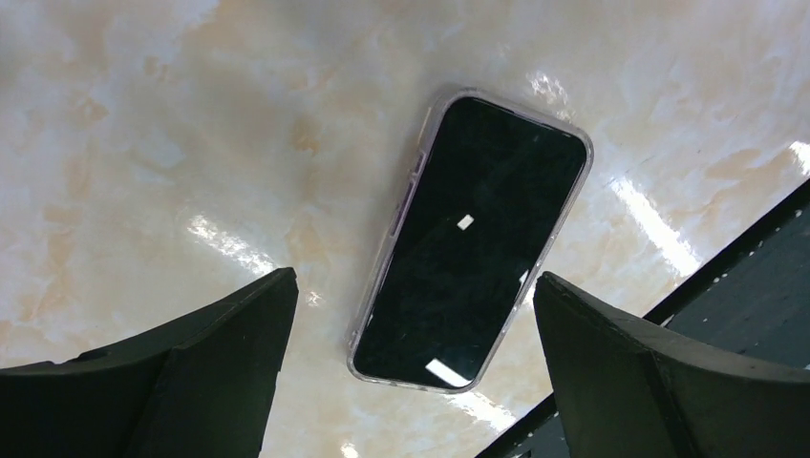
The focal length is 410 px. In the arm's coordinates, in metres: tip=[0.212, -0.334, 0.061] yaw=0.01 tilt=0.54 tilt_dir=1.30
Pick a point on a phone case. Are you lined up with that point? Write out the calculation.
Phone case: pixel (413, 181)
Spot straight below the gripper: (397, 242)
Offset right in the image ≈ 0.007 m
Offset up in the image ≈ 0.028 m
Image right, in the arm's axes = (cos(yaw), sin(yaw)) = (cos(0.01), sin(0.01)) = (1.000, 0.010)
Image up, in the arm's axes = (-sin(yaw), cos(yaw)) = (-0.010, 1.000)
Move = offset right × image right + offset up × image up = 0.007 × (1.000, 0.010) + 0.028 × (-0.010, 1.000) = (0.007, 0.028) m
Target = tip + move = (0.212, -0.334) + (0.007, 0.028) = (0.219, -0.306) m
Length of the move = √(0.007² + 0.028²) = 0.029 m
Lined up (within 0.02 m)? 0.029 ≥ 0.02, so no
